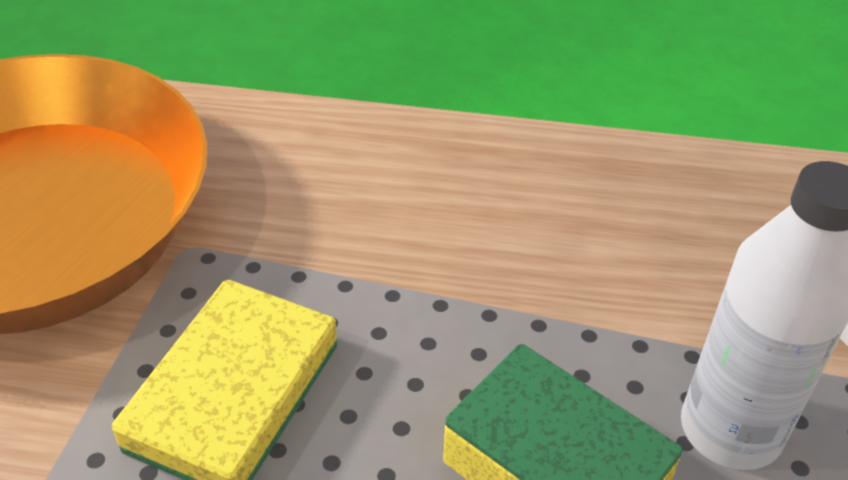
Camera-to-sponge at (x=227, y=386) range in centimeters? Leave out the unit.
52.9
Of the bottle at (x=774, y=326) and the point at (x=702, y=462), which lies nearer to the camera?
bottle at (x=774, y=326)
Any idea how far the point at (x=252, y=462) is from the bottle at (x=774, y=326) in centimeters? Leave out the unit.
26.4
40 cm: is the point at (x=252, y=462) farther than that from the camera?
Yes
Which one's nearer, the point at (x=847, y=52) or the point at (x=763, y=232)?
point at (x=763, y=232)
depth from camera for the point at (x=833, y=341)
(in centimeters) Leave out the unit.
45.6
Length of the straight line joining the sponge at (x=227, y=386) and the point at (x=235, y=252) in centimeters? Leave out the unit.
12.5
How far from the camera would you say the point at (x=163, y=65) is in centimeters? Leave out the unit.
202.6
